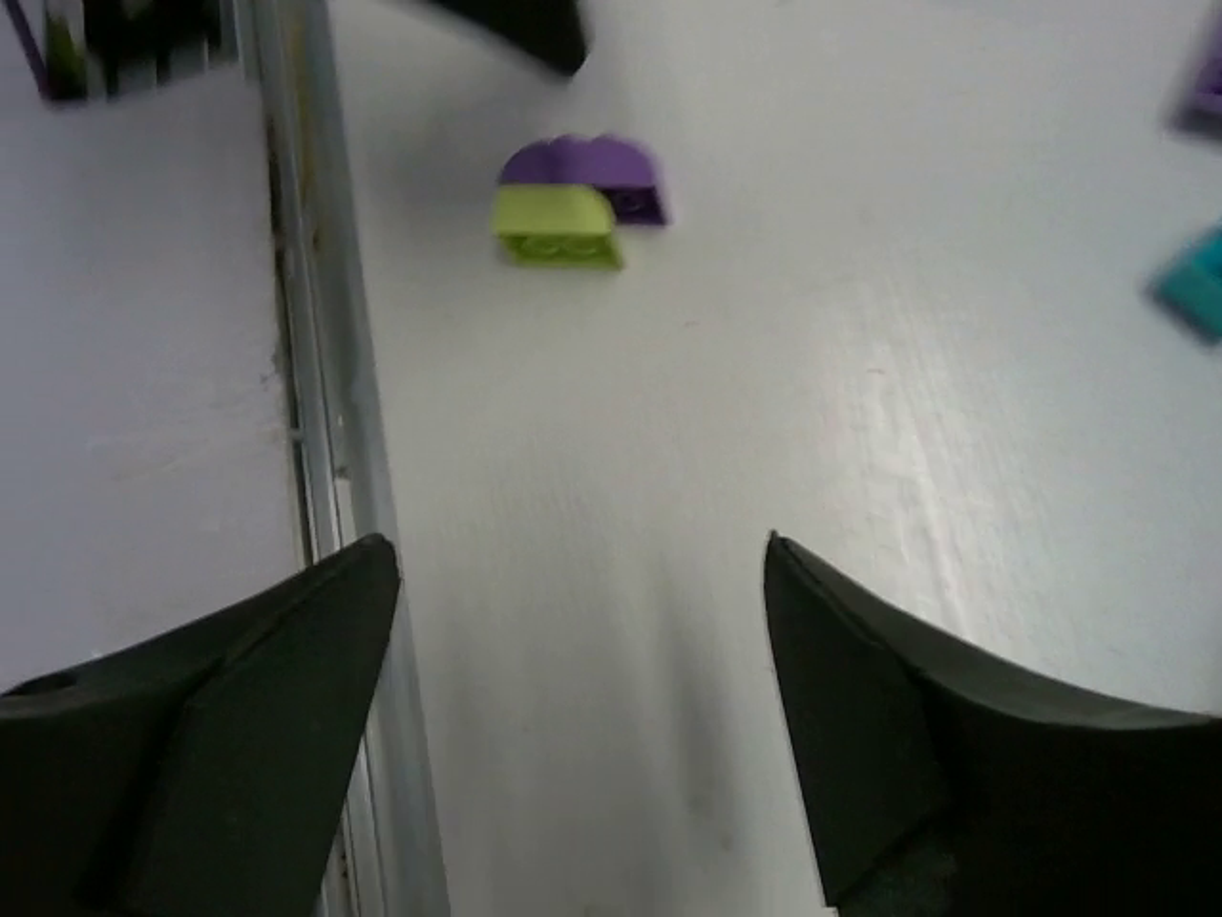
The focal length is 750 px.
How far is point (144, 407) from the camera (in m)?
0.338
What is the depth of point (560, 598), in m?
0.287
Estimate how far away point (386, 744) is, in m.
0.293
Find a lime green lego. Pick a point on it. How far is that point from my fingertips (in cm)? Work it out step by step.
Where the fingertips would meet: pixel (579, 553), depth: about 14.9 cm
Lime green lego: pixel (548, 224), depth: about 27.9 cm
Ahead = object depth - fingertip depth = 27.9 - 14.9 = 13.0 cm
Right of the fingertips: about -1.7 cm
Down from the fingertips: about -10.8 cm
Straight-line distance = sqrt(ahead^2 + right^2 + down^2) = sqrt(13.0^2 + (-1.7)^2 + (-10.8)^2) = 17.0 cm
